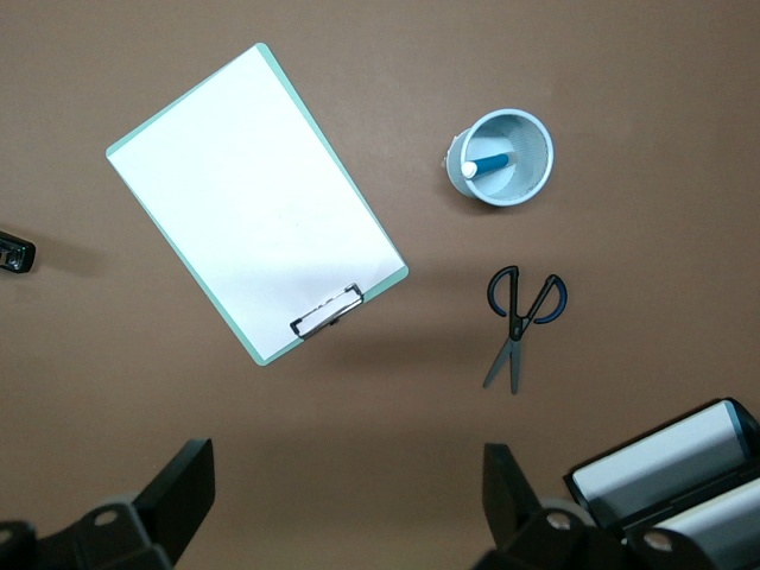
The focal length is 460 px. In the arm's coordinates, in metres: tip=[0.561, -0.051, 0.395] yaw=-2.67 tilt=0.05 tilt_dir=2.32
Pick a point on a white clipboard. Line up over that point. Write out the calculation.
White clipboard: pixel (233, 169)
Going straight down, the gripper lands at: (366, 284)
Error right in the image: about -0.150 m
Error up in the image: about 0.137 m
Image right, in the arm's axes = (cos(yaw), sin(yaw)) = (cos(-2.67), sin(-2.67)) = (-0.891, -0.454)
Image up, in the arm's axes = (-sin(yaw), cos(yaw)) = (0.454, -0.891)
Move = error right * image right + error up * image up = -0.150 * (-0.891, -0.454) + 0.137 * (0.454, -0.891) = (0.196, -0.054) m
New position = tip + move = (0.561, -0.051) + (0.196, -0.054) = (0.757, -0.105) m
Length of the move = sqrt(0.196^2 + (-0.054)^2) = 0.203 m
Lined up before the move (within 0.02 m)? 0.203 >= 0.02, so no
